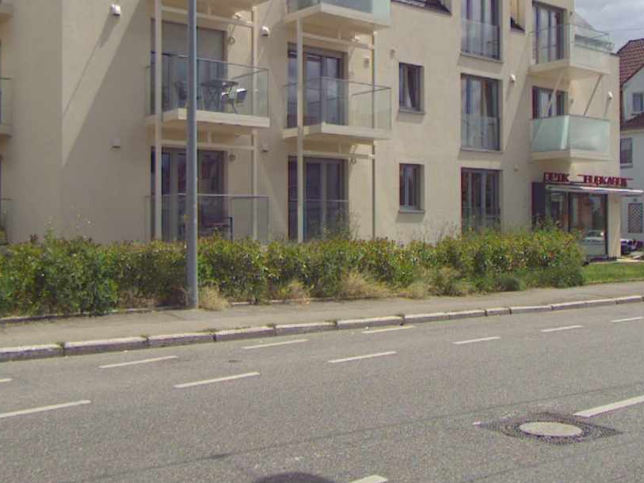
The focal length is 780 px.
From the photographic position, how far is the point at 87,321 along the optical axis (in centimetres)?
1041

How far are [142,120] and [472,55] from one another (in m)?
11.7

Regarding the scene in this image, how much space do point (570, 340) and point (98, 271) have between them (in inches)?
269

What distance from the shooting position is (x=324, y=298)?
14.0m

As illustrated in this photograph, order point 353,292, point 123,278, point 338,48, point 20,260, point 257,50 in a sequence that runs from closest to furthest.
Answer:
point 20,260
point 123,278
point 353,292
point 257,50
point 338,48

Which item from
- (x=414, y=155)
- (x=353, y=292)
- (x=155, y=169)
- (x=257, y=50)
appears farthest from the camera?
(x=414, y=155)

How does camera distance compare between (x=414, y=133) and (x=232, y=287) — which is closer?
(x=232, y=287)

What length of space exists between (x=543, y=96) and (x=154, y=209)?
14.6 meters

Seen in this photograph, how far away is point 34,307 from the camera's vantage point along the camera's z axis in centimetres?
1109

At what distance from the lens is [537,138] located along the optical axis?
25680 millimetres

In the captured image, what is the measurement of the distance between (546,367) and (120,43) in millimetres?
11947

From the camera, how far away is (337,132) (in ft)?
64.1

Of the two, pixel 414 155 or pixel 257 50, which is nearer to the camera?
pixel 257 50

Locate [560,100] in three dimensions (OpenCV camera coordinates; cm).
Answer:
(825, -475, 2750)

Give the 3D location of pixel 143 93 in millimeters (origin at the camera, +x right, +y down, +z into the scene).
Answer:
(-3962, -3167, 16993)

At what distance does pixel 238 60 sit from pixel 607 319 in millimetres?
8996

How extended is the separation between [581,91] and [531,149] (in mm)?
3966

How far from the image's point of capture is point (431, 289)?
16093 mm

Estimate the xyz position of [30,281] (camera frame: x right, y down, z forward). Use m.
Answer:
(-4.31, 0.57, 11.32)

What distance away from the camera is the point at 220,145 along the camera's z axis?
18.4 meters

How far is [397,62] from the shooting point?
2239 cm

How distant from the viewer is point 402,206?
22304mm

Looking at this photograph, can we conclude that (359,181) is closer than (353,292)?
No
